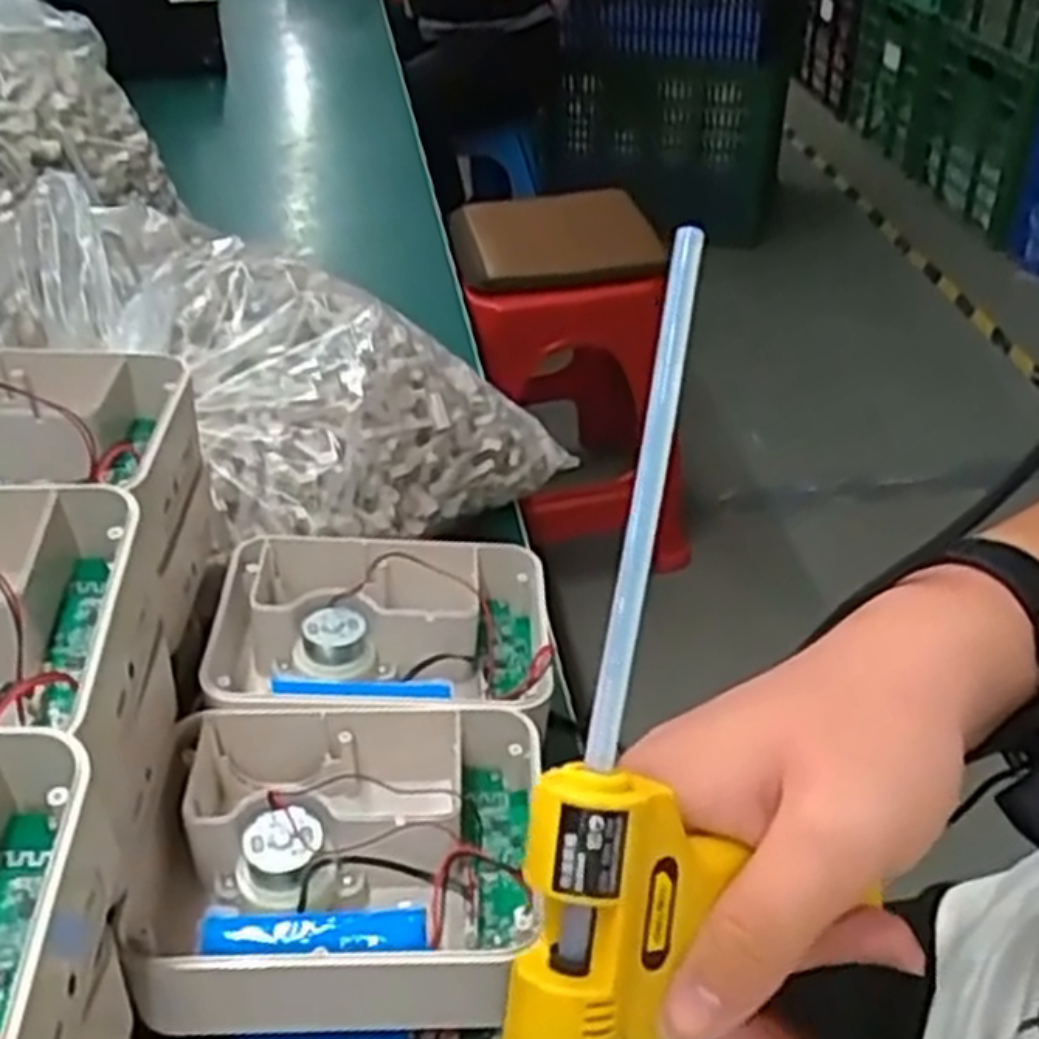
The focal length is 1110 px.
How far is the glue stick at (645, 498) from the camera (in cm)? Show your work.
Endpoints: (692, 224), (598, 772)
Actual size ≈ 14.8 cm
Apparent size = sqrt((692 - 598)^2 + (772 - 224)^2) = 556 px
Depth = focal length * actual size / apparent size = 1110 * 14.8 / 556 = 29.5 cm
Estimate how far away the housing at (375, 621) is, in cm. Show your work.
Endpoints: (214, 619), (550, 623)
Actual size ≈ 13.3 cm
Apparent size = sqrt((550 - 214)^2 + (623 - 619)^2) = 336 px
Depth = focal length * actual size / apparent size = 1110 * 13.3 / 336 = 43.9 cm
